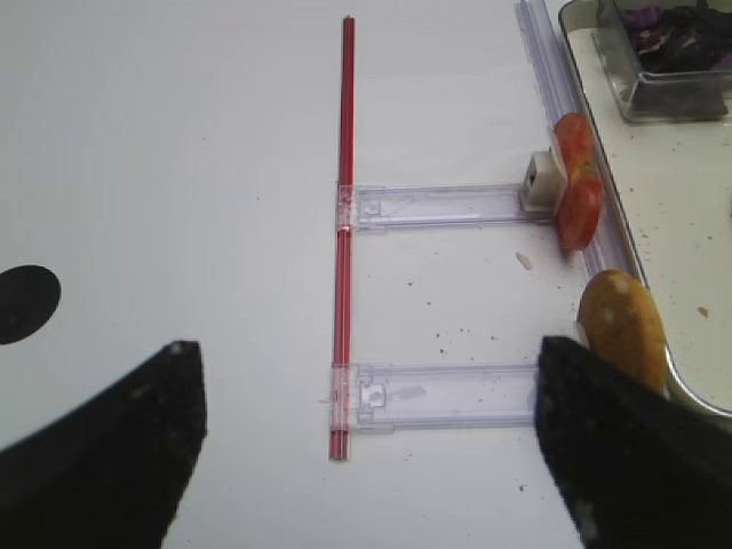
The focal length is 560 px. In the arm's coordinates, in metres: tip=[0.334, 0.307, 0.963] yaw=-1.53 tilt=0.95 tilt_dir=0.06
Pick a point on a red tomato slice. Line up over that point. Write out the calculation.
Red tomato slice: at (578, 216)
Where the gripper would land: (375, 518)
Offset right in the image ~ 0.127 m
Offset up in the image ~ 0.161 m
Image right, in the arm's axes = (cos(yaw), sin(yaw)) = (cos(-1.53), sin(-1.53)) = (0.041, -0.999)
Image up, in the arm's axes = (-sin(yaw), cos(yaw)) = (0.999, 0.041)
Move = offset right * image right + offset up * image up = 0.127 * (0.041, -0.999) + 0.161 * (0.999, 0.041) = (0.166, -0.120) m
New position = tip + move = (0.334, 0.307) + (0.166, -0.120) = (0.500, 0.187) m
Length of the move = sqrt(0.166**2 + (-0.120)**2) = 0.205 m
Lined up already (within 0.02 m)? 0.205 >= 0.02, so no
